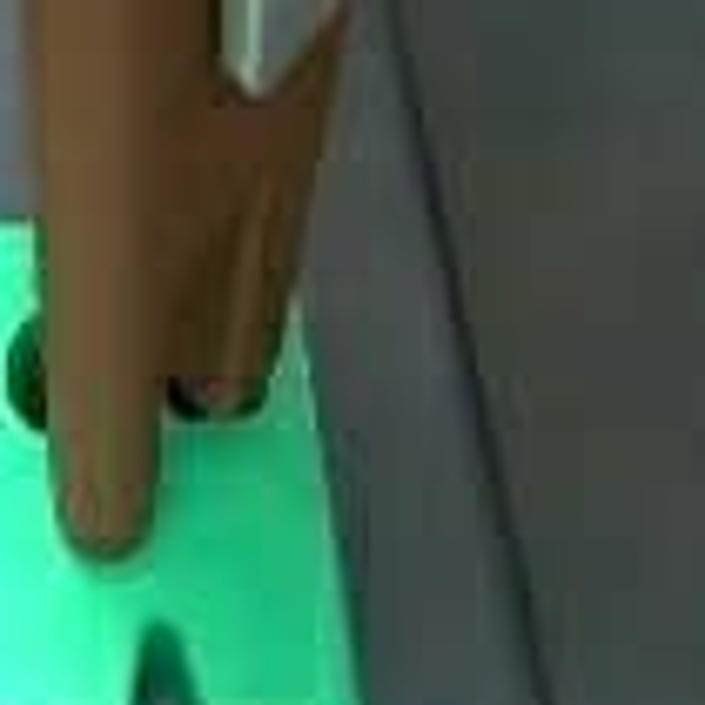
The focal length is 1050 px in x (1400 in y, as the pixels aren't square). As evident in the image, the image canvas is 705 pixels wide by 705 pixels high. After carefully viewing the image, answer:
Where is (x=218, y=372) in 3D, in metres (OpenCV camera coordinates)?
(-0.028, 0.003, 0.223)

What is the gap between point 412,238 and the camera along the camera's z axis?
1.152ft

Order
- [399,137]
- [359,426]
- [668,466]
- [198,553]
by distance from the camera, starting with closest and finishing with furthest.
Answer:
[198,553] → [668,466] → [359,426] → [399,137]

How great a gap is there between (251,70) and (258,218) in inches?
2.15

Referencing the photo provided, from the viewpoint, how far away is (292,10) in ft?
0.423

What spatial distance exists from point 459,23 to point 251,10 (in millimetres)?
242

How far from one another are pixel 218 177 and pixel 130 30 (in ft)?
0.135

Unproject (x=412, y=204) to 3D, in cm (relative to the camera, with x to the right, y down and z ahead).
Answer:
(1.9, -3.7, 35.5)

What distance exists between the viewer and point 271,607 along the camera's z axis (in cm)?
25.4

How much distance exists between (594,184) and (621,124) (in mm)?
15

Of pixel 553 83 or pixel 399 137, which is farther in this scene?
pixel 399 137

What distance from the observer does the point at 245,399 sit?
23.5 cm

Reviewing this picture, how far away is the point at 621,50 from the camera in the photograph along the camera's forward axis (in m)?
0.318

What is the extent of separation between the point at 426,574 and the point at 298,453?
6.6 centimetres

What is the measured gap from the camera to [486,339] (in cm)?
33.3

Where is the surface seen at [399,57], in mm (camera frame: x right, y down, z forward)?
(16, -79, 374)

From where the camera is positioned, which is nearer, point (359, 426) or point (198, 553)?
point (198, 553)

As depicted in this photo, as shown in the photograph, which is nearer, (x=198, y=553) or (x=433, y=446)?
(x=198, y=553)

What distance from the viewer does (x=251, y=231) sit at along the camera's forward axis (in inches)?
7.34

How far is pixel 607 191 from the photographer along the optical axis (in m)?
0.315

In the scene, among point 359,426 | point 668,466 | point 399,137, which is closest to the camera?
point 668,466

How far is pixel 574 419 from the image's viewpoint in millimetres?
313

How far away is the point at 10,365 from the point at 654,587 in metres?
0.169
